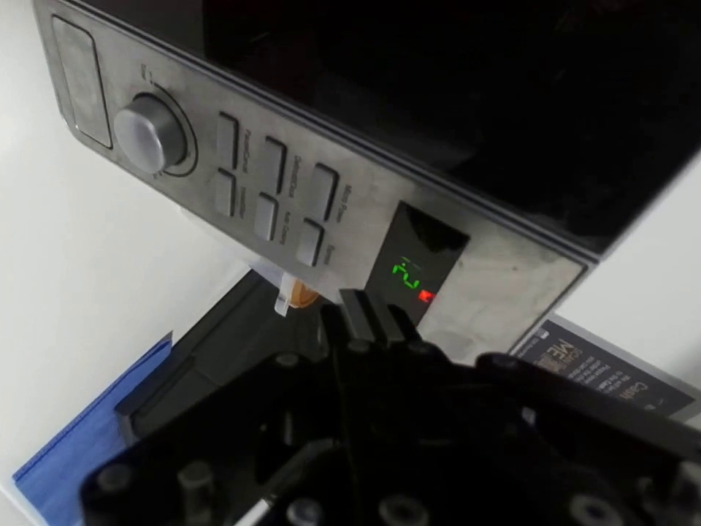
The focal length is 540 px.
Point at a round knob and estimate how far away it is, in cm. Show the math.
Pixel: (150, 135)
Opposite edges: (125, 105), (174, 164)
Span in pixels = √((174 - 125)² + (164 - 105)²) = 77 px
Actual span ≈ 3.1 cm
Distance from the camera = focal length × actual span / span in pixels = 540 × 3.1 / 77 = 21.7 cm
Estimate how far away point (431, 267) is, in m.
0.182
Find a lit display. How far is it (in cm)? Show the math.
Pixel: (416, 256)
Opposite edges: (382, 244), (444, 281)
Span in pixels = √((444 - 382)² + (281 - 244)²) = 72 px
Actual span ≈ 2.4 cm
Distance from the camera = focal length × actual span / span in pixels = 540 × 2.4 / 72 = 18.0 cm
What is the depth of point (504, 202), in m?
0.151
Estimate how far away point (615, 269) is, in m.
0.628
